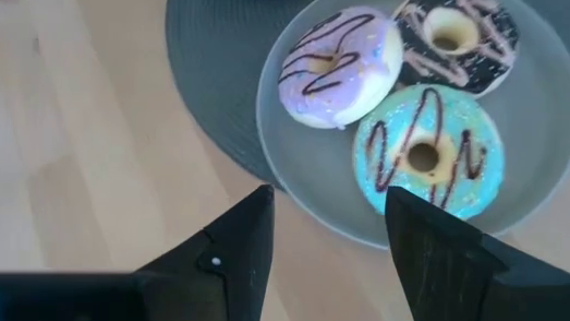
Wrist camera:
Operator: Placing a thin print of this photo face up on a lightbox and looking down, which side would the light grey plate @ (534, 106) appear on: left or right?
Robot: right
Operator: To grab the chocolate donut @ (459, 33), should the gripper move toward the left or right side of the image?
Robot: right
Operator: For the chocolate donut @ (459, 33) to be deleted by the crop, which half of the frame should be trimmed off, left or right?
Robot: right
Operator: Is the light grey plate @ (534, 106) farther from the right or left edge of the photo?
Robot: left
